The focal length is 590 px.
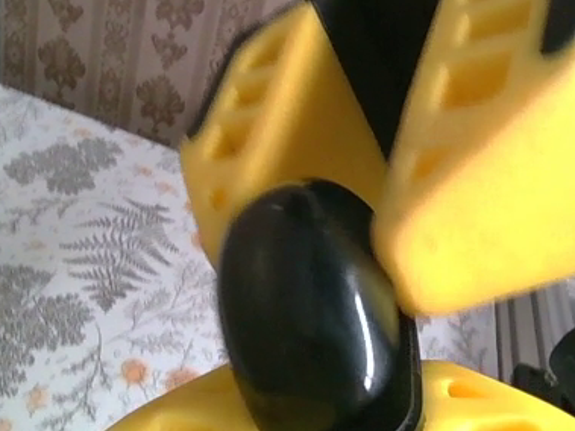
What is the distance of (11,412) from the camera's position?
1.368ft

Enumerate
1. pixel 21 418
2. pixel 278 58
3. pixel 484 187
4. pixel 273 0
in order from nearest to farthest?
pixel 484 187, pixel 278 58, pixel 21 418, pixel 273 0

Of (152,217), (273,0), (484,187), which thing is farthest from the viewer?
(273,0)

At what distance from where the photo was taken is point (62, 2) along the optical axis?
0.745m

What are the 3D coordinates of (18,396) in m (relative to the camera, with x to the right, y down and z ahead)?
(-0.183, 0.123, 0.428)

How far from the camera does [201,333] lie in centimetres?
51.1

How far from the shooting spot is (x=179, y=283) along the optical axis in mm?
555

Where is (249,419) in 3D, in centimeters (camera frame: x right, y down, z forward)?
(-0.4, 2.5, 7.4)

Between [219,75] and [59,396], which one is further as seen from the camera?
[59,396]

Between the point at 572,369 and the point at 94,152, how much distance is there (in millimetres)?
531

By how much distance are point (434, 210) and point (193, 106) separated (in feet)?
2.367

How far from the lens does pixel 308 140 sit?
11.6cm

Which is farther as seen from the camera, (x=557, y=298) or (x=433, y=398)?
(x=557, y=298)

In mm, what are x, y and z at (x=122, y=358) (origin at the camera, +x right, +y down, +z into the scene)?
(-126, 109, 472)

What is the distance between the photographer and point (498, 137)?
71mm

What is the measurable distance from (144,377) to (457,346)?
0.959ft

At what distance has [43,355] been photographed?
18.04 inches

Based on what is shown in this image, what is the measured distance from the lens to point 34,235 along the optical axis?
1.820 ft

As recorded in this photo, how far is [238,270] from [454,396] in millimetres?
34

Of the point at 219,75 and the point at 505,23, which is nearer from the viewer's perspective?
the point at 505,23

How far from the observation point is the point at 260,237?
74 millimetres

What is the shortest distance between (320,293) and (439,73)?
0.126 feet
